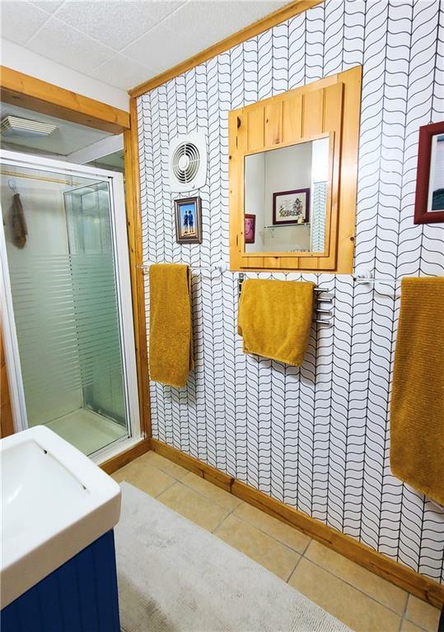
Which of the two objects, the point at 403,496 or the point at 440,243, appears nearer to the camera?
the point at 440,243

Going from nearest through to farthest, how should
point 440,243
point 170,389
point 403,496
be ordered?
point 440,243 → point 403,496 → point 170,389

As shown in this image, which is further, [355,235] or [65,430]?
[65,430]

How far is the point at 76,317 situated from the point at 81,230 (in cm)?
54

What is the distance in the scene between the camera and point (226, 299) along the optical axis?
174 centimetres

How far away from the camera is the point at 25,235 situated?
6.10 ft

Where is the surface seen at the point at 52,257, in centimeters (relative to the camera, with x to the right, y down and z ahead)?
(-98, -33, 191)

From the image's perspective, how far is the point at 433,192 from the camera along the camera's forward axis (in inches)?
43.7

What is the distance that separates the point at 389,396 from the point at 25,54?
2.21 m

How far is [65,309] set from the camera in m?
1.98

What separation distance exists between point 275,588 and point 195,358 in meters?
1.12

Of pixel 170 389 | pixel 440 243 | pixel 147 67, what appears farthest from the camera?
pixel 170 389

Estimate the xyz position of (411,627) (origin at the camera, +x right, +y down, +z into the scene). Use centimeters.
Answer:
(70, 115, 122)

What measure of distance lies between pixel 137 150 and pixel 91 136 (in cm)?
62

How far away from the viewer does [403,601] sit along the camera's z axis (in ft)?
4.32

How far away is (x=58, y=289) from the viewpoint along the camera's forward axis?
6.36ft

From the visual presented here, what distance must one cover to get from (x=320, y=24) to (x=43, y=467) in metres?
1.82

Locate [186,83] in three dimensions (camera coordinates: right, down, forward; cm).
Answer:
(-18, -120, 170)

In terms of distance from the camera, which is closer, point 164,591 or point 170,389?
point 164,591

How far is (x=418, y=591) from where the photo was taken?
1323 mm

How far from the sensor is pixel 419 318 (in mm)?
1108

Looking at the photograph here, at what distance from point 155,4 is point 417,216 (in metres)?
1.28

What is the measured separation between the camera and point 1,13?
132cm
